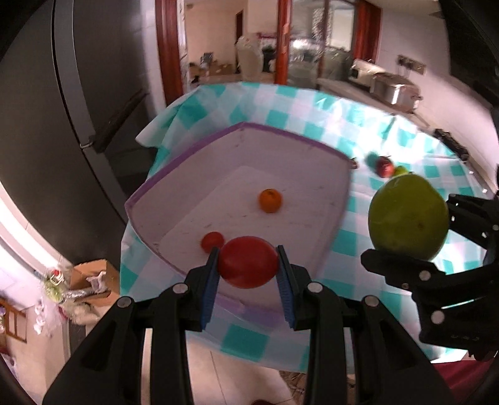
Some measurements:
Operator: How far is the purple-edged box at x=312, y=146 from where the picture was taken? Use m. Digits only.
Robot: 0.356
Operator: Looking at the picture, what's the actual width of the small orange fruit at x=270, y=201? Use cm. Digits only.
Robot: 4.6
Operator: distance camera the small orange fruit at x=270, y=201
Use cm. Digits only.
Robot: 35.1
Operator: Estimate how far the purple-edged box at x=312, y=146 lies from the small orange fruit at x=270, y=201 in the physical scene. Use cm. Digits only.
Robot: 14.0
